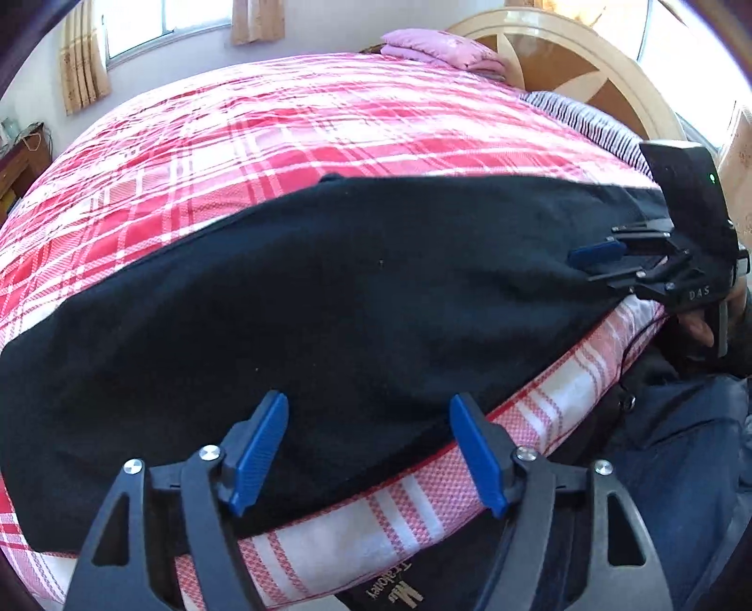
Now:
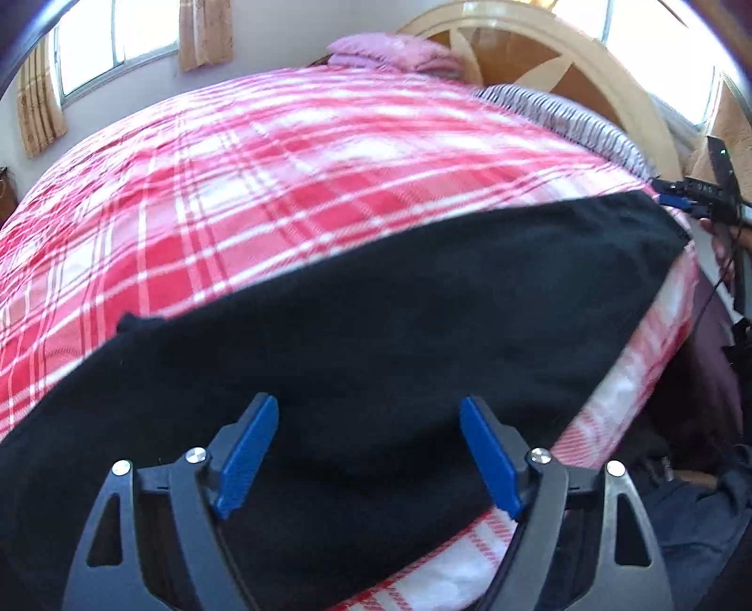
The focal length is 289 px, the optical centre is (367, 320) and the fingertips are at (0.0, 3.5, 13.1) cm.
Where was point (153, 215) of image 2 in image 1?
[299, 133]
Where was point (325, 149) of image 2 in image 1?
[427, 120]
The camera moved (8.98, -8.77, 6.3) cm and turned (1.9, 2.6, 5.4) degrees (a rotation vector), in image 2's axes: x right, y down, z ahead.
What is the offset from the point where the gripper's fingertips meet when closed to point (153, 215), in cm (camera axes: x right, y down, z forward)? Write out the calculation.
Match in image 1: (299, 133)
Lens distortion: too large to triangulate
Estimated depth: about 19.5 cm
Right of the camera: about -19.4 cm
Down from the camera: about -9.5 cm
From the fingertips = (right, down, depth) - fingertips = (-19.4, -9.5, 19.5) - (0.0, 3.5, 13.1) = (-19.4, -13.0, 6.4) cm
Between the fingers? no
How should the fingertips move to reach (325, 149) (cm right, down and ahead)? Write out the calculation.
Match in image 1: (427, 120)
Lens distortion: too large to triangulate
Estimated depth: about 27.5 cm
Right of the camera: about -4.6 cm
Down from the camera: about -18.8 cm
From the fingertips = (right, down, depth) - fingertips = (-4.6, -18.8, 27.5) - (0.0, 3.5, 13.1) = (-4.6, -22.3, 14.4) cm
Between the fingers? no
